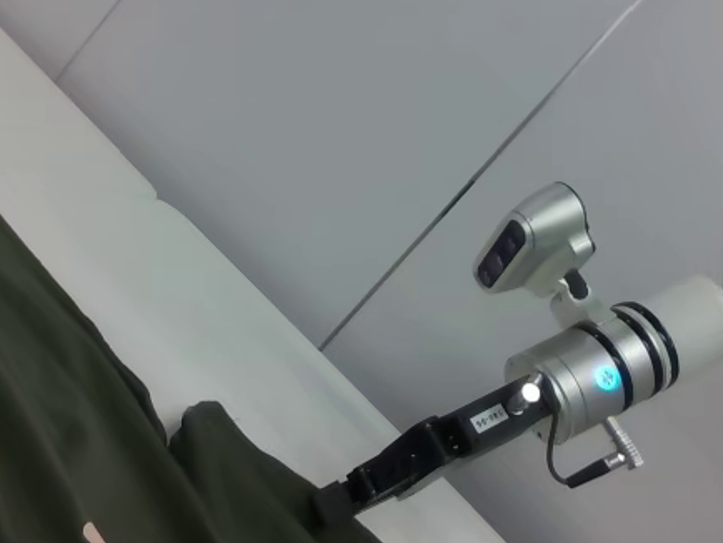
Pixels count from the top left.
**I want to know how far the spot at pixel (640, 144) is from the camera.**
~859 millimeters

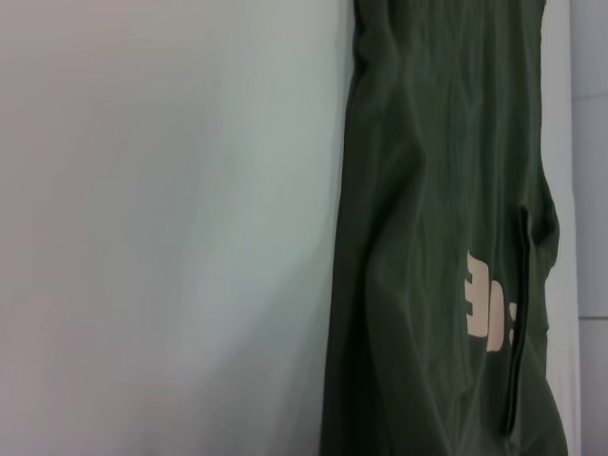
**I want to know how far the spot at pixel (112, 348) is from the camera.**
~132 millimeters

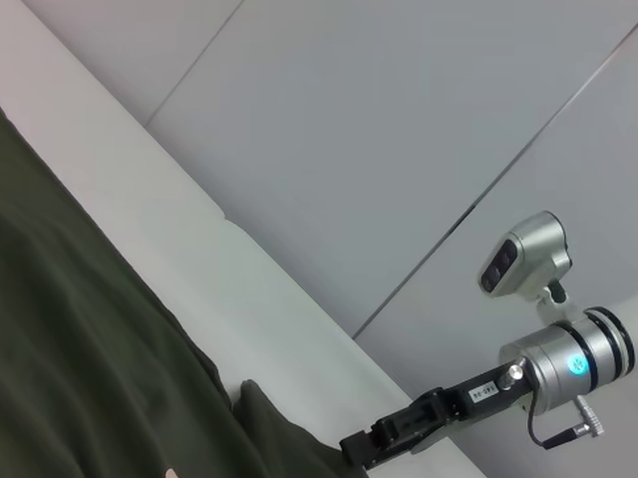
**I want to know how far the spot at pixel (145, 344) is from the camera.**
~519 millimeters

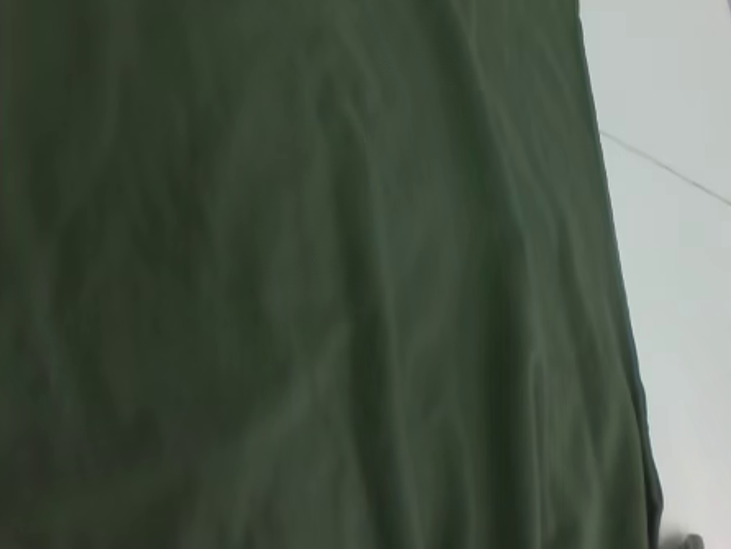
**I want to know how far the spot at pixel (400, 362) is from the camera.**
~375 millimeters

